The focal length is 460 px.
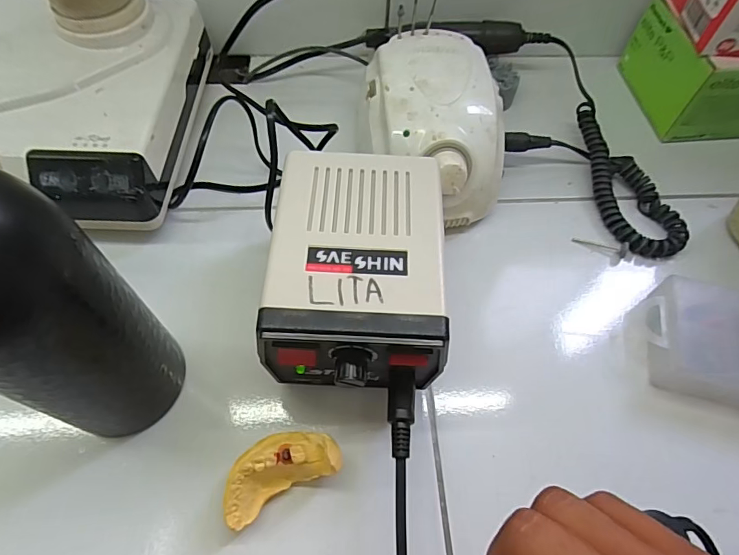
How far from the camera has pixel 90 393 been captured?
21.4 centimetres

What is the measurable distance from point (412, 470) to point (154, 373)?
0.526ft

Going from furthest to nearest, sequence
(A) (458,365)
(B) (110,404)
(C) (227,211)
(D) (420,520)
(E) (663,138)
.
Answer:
(E) (663,138) → (C) (227,211) → (A) (458,365) → (D) (420,520) → (B) (110,404)

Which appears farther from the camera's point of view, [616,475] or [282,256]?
[616,475]

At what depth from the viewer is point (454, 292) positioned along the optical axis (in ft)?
1.110

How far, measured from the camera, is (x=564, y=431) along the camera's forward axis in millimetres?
290

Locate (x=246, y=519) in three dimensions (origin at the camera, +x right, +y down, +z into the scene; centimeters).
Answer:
(-6.6, 13.0, 24.5)

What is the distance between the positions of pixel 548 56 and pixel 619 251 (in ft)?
0.660

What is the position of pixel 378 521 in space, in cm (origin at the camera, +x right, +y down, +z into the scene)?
(0.5, 13.8, 25.9)

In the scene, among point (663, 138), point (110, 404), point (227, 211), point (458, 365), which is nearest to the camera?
point (110, 404)

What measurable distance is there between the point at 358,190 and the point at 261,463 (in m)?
0.161

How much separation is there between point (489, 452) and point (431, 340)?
106 mm

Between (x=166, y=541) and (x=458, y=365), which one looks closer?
(x=166, y=541)

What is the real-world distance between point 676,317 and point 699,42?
22.6cm

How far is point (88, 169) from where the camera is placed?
0.978 feet

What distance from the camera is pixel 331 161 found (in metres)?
0.279

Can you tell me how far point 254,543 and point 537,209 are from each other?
0.311m

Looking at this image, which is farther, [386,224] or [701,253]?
[701,253]

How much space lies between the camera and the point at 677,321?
0.304 m

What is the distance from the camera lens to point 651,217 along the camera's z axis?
37.2 cm

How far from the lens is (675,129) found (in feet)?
1.330

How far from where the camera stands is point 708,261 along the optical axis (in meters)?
0.388

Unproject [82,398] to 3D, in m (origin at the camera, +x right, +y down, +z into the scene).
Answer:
(-0.134, 0.056, 0.213)
